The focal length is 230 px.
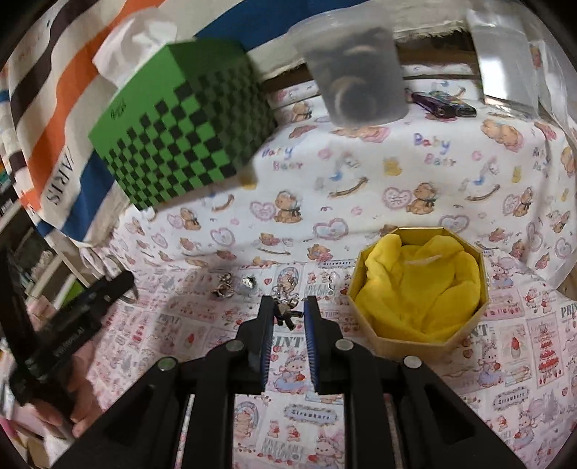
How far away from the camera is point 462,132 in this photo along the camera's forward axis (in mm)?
123

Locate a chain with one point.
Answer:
(286, 294)

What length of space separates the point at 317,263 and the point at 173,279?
0.846ft

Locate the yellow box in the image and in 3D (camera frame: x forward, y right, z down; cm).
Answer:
(419, 286), at (17.1, 11.6, 4.5)

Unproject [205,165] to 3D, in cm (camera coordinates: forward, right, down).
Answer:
(18.0, -7.2, -6.0)

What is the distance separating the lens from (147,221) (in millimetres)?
293

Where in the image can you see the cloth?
(510, 363)

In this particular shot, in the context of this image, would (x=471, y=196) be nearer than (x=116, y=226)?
Yes

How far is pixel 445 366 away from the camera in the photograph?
122mm

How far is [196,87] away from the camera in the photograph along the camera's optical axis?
0.443 feet

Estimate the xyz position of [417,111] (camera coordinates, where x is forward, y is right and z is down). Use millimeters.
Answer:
(161, 119, -116)

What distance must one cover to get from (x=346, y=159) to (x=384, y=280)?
110mm

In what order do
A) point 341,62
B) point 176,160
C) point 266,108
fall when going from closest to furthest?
point 341,62 < point 176,160 < point 266,108

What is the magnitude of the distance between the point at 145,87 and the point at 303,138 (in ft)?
0.488

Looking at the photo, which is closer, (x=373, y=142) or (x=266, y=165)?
(x=373, y=142)

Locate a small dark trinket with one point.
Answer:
[286,315]

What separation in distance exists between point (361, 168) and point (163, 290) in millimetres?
358

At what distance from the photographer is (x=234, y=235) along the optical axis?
0.263 metres

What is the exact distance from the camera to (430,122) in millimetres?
138

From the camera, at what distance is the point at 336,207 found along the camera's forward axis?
0.209m

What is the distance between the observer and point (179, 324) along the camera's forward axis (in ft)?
0.845
